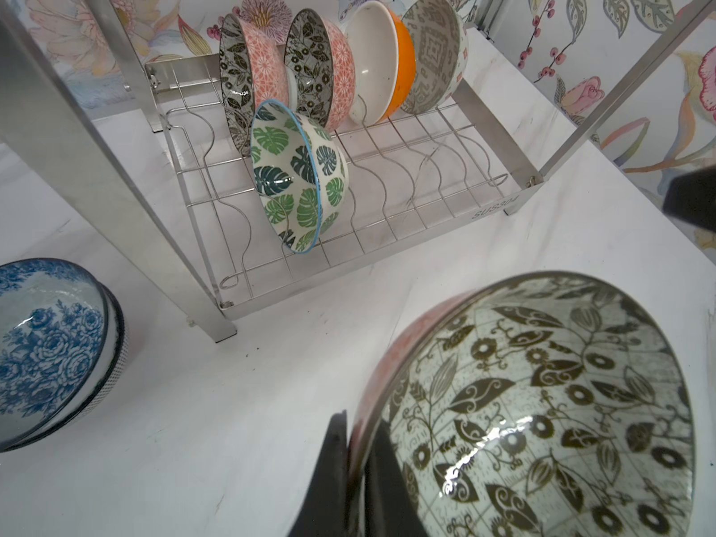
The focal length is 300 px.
What is the depth value of the blue-and-white bowl @ (x=20, y=353), in metres? Leave out the unit.
0.228
What is the depth value of the orange bowl @ (x=404, y=65), in metres? Leave out the unit.
0.309
What is the depth value of the spot at (x=19, y=410), in metres? Leave out the unit.
0.211
What is the depth value of the grey patterned bowl @ (x=436, y=55), in metres? Leave out the unit.
0.385
What is the depth value of the spot at (x=660, y=419), in metres? Leave out the unit.
0.113
What is the depth value of the spot at (x=398, y=470), in metres? Leave out the unit.
0.072
Is the black-and-white floral bowl @ (x=559, y=409) in front of the green-leaf bowl @ (x=298, y=182), as seen from the camera?
Yes
